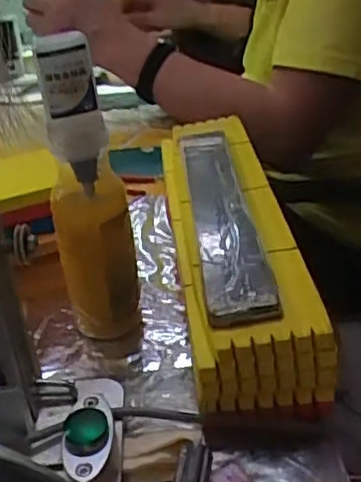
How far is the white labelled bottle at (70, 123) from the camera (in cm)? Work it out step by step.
Endpoints: (57, 33), (89, 196)
Actual size ≈ 10.6 cm
Size in the image = √((89 − 57)² + (196 − 33)²) = 166 px
Focal length ≈ 630 px
Depth = focal length × actual size / size in the image = 630 × 10.6 / 166 = 40.2 cm
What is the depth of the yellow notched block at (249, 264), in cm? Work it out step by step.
Endpoints: (227, 118), (273, 408)
Actual size ≈ 23.6 cm
Size in the image = √((273 − 227)² + (408 − 118)²) = 294 px
Depth = focal length × actual size / size in the image = 630 × 23.6 / 294 = 50.6 cm
